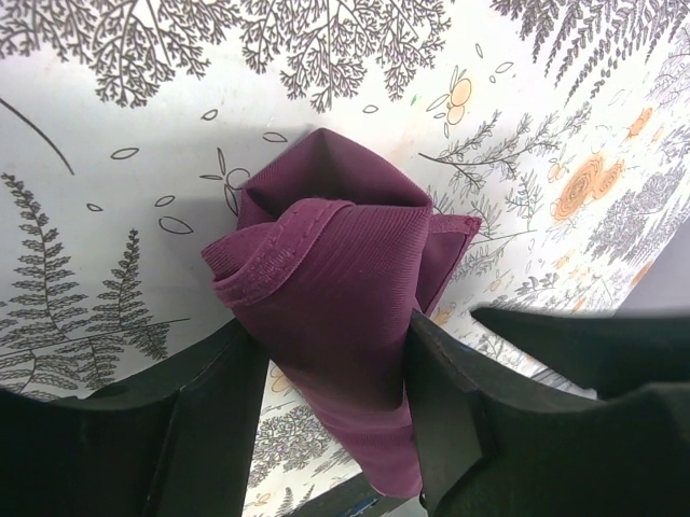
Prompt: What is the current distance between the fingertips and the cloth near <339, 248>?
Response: 5.1 cm.

